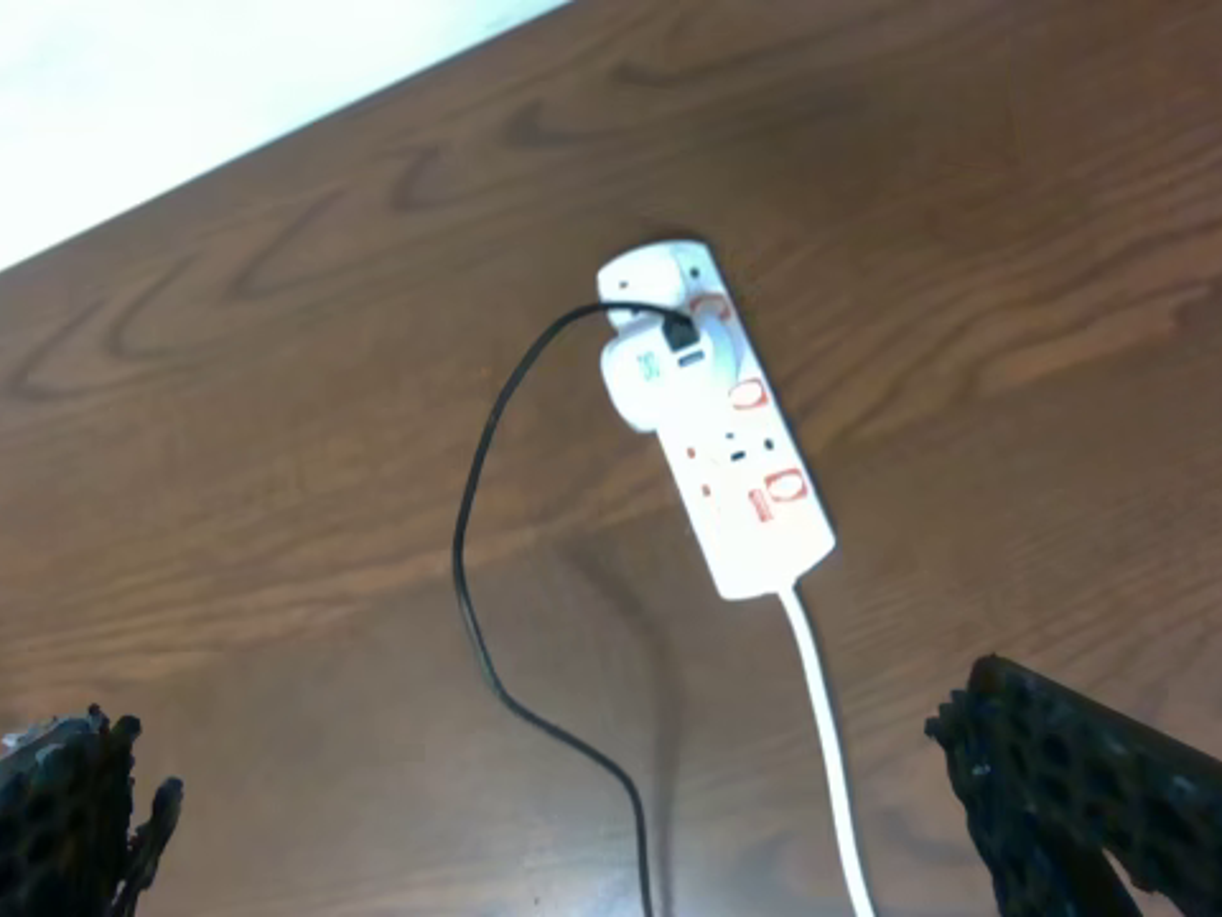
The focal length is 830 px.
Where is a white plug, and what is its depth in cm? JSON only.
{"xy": [688, 385], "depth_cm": 43.6}
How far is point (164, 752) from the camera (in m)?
0.525
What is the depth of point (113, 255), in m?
0.626
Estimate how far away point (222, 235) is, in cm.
60.3
